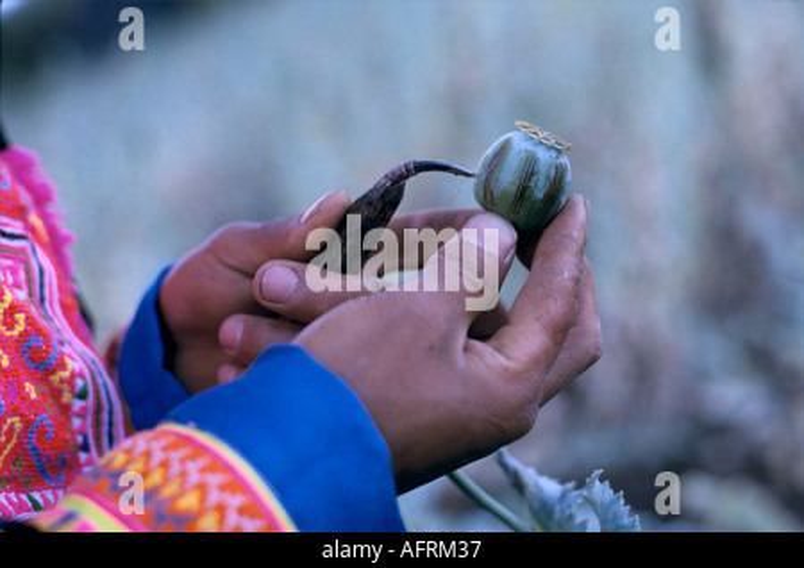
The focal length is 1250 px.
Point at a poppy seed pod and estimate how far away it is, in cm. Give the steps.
Pixel: (524, 177)
Endpoints: (517, 229), (536, 127)
Size in the image = sqrt((536 - 517)**2 + (229 - 127)**2) = 104 px
Real size ~ 3.9 cm
Distance = focal length * real size / size in the image = 1250 * 3.9 / 104 = 46.9 cm
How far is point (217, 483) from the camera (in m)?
0.35
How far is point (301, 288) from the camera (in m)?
0.46
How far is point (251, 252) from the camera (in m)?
0.50
